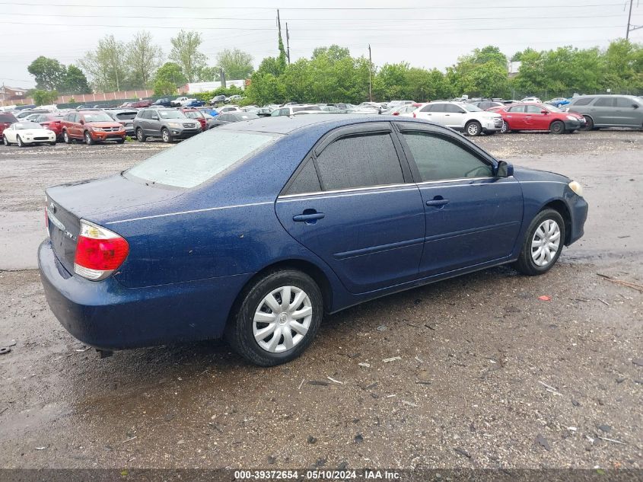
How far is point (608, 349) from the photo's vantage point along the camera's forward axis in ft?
12.6

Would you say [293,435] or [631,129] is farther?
[631,129]

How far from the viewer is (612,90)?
2135 inches

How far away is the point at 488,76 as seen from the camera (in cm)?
5556

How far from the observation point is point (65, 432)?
3025 millimetres

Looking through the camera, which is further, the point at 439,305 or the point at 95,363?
the point at 439,305

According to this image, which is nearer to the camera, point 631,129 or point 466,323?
point 466,323

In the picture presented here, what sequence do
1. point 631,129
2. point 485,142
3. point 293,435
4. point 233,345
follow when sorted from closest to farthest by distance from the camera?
point 293,435, point 233,345, point 485,142, point 631,129

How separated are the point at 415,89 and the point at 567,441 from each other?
187 ft

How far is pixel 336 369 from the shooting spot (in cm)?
367

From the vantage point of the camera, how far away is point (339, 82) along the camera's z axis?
55875mm

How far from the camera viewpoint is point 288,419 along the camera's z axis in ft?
10.2

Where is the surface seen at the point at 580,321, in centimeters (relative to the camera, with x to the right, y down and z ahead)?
(212, 66, 433)

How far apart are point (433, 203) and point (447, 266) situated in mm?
597

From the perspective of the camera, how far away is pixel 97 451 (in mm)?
2857

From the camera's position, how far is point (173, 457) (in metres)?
2.80

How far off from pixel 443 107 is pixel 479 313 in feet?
71.8

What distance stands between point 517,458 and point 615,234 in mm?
5386

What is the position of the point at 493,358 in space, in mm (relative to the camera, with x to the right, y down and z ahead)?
(1217, 829, 3750)

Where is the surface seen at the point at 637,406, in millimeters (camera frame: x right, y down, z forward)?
(1882, 984, 3158)

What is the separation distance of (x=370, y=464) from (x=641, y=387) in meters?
1.89

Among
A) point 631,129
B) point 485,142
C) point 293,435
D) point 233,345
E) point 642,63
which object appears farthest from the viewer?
point 642,63

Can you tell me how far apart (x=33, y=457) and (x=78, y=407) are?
464 mm
